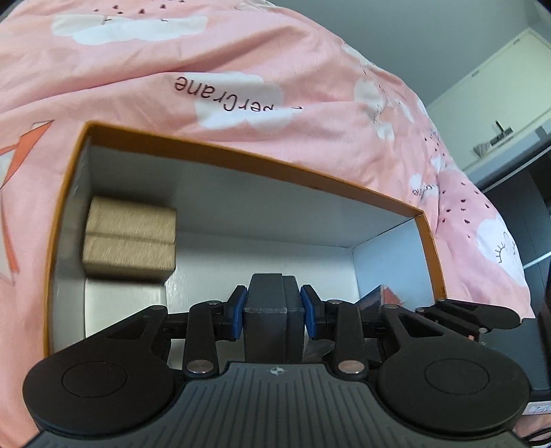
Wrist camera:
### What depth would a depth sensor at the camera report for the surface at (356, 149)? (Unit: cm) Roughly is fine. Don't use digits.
thirty-five centimetres

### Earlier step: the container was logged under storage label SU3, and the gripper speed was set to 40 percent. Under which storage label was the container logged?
Label SU3

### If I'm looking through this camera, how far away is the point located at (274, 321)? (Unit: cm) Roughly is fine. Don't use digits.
twelve centimetres

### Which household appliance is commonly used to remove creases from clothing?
A clothes iron

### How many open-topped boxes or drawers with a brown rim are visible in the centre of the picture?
There is one open-topped container with a brown rim.

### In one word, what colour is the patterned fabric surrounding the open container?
Pink

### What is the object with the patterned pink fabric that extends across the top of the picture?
It appears to be pink bedding printed with pale shapes and small dark markings.

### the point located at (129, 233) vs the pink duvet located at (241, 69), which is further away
the pink duvet

